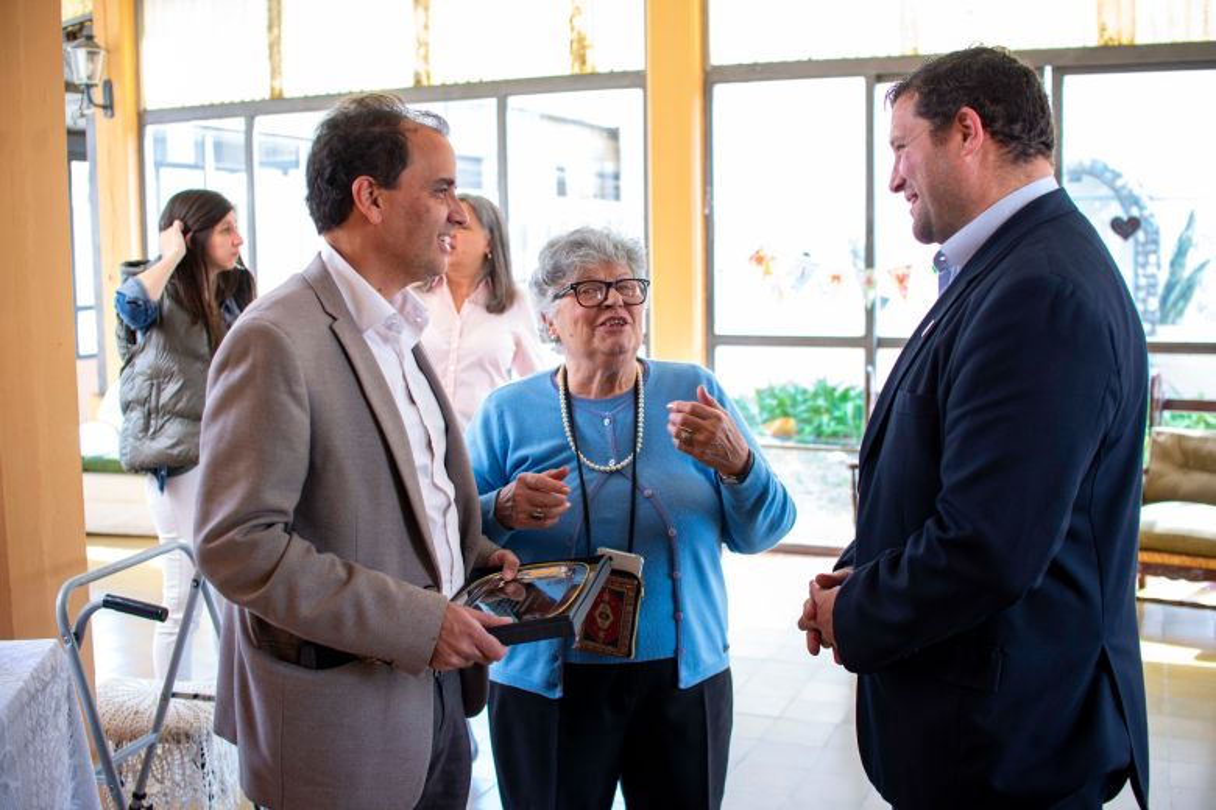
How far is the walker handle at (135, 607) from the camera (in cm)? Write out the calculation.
Edges: (101, 599), (168, 616)
Actual span ≈ 14.1 cm
Span in the image = √((168 − 101)² + (616 − 599)²) = 69 px
Focal length ≈ 1210 px
Distance from the camera = focal length × actual span / span in the image = 1210 × 14.1 / 69 = 247.3 cm
